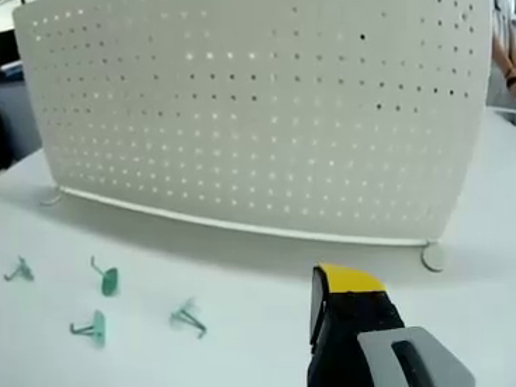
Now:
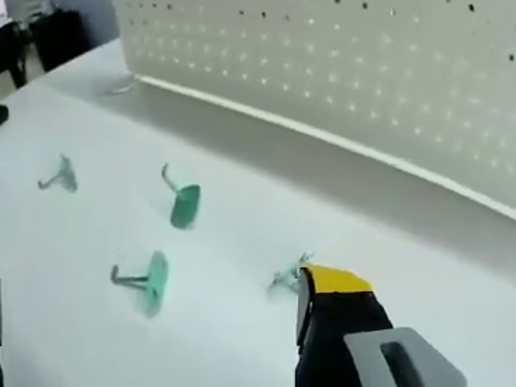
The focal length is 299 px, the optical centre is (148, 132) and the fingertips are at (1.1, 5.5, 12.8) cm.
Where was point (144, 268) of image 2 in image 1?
[89, 321]
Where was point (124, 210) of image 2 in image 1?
[69, 289]
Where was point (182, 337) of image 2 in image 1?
[123, 362]
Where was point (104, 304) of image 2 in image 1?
[66, 349]
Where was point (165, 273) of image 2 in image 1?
[104, 323]
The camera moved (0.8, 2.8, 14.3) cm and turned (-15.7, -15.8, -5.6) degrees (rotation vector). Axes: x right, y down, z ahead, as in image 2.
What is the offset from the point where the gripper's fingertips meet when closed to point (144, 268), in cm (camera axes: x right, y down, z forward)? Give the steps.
In image 1: (89, 321)
Lens distortion: too large to triangulate
Depth ≈ 21.4 cm
Right of the camera ≈ -0.4 cm
Down from the camera ≈ 10.5 cm
From the fingertips = (right, down, depth) - fingertips = (-0.4, 10.5, 21.4) - (1.1, 5.5, 12.8) = (-1.5, 5.0, 8.6) cm
Between the fingers? no
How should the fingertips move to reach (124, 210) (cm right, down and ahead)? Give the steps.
In image 1: (69, 289)
Lens distortion: too large to triangulate
Depth ≈ 26.6 cm
Right of the camera ≈ -2.2 cm
Down from the camera ≈ 7.2 cm
From the fingertips = (right, down, depth) - fingertips = (-2.2, 7.2, 26.6) - (1.1, 5.5, 12.8) = (-3.3, 1.7, 13.8) cm
Between the fingers? no
